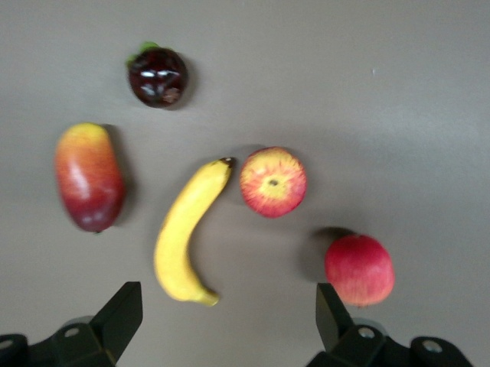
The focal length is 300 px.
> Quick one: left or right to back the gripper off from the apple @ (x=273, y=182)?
Left.
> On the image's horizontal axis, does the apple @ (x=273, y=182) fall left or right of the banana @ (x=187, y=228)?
Right.
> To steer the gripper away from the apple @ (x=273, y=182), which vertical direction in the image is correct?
Down.
